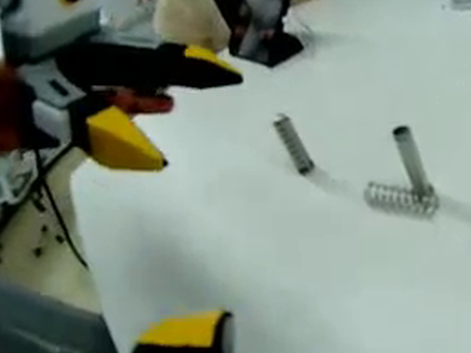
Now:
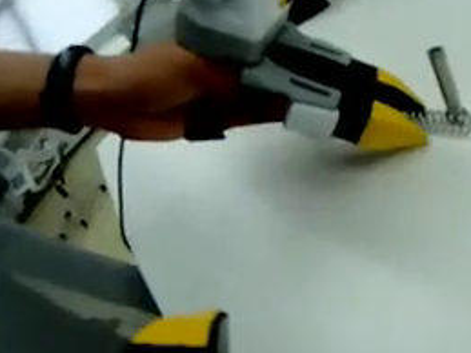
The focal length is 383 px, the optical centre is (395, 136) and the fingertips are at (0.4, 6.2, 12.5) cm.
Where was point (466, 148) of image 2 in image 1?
[430, 232]
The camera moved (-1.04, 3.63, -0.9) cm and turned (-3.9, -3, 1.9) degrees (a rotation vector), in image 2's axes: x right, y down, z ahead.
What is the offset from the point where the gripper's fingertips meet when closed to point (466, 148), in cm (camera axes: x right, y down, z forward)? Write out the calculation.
Match in image 1: (430, 232)
Lens distortion: small
Without the rotation = (430, 232) rotated by (3.9, 3, -1.9) degrees = (452, 204)
Parallax in y = 204 - 148 = 56 px
Pixels from centre = 204 - 136 = 68 px
Depth = (focal length * move down - pixels from centre * move ahead) / parallax = (383 * 3.63 - 68 * (-0.9)) / 56 = (1390.29 - (-61.2)) / 56 = 1451.49 / 56 = 25.9 cm
Right of the camera = (x - centre x) * depth / focal length = (466 - 395) * 25.9 / 383 = 4.8 cm
Down from the camera = (y - centre y) * depth / focal length = (148 - 136) * 25.9 / 383 = 0.8 cm
Offset = (right, down, depth) - fingertips = (4.8, 0.8, 25.9) - (0.4, 6.2, 12.5) = (4.4, -5.4, 13.4) cm
Would closing now pinch that exact spot? no
